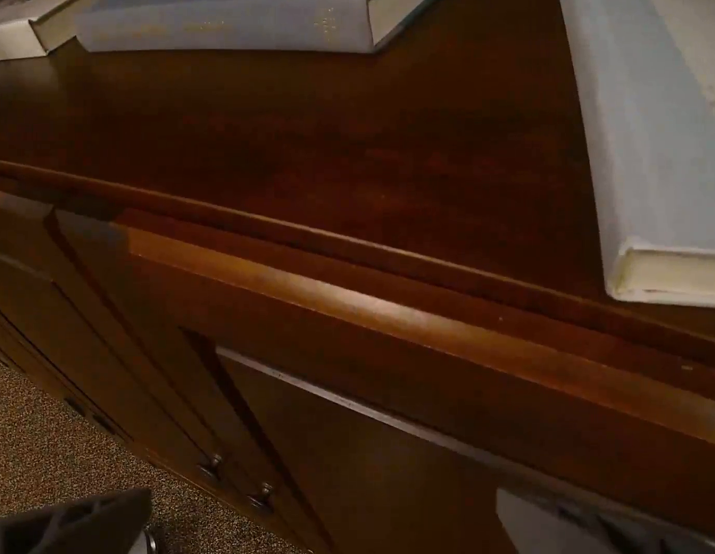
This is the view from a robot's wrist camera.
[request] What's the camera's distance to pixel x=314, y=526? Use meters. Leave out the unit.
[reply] 0.48
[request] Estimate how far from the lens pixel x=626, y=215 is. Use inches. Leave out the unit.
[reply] 5
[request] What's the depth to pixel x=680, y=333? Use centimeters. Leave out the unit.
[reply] 13
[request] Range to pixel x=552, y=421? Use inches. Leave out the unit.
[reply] 6
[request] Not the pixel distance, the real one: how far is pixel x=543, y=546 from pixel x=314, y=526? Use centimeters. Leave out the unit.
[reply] 45
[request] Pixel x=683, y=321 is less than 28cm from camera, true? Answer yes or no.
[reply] yes
